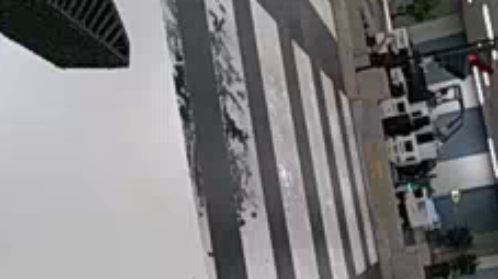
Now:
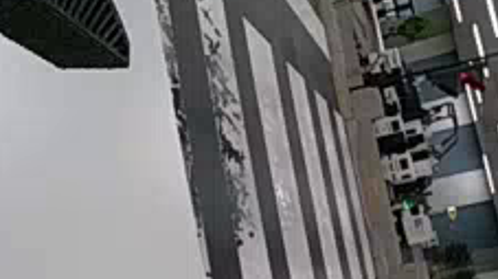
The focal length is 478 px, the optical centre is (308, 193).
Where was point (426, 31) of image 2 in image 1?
[435, 12]
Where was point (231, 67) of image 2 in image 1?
[236, 44]
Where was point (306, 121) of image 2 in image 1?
[310, 102]
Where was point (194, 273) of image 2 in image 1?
[194, 256]
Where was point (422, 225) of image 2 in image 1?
[425, 207]
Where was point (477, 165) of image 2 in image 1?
[482, 149]
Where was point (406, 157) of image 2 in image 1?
[411, 139]
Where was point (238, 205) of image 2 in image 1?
[240, 185]
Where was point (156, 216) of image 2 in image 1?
[156, 200]
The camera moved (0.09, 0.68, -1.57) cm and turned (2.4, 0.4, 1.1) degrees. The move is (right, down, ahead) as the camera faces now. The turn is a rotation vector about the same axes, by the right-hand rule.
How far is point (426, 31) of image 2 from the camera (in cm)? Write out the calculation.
Match in image 1: (435, 12)
Lens distortion: small
Corrected for the turn = (435, 12) rotated by (-2.4, -0.4, -1.1) degrees = (426, 33)
Disparity in y = 33 - 31 = 2 px, too small to triangulate
Depth ≈ 1493.3 cm
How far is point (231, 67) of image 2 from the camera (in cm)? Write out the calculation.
Match in image 1: (236, 44)
Lens distortion: small
Corrected for the turn = (236, 44) rotated by (-2.4, -0.4, -1.1) degrees = (231, 67)
Disparity in x = 231 - 231 = 0 px, too small to triangulate
Depth ≈ 297.0 cm
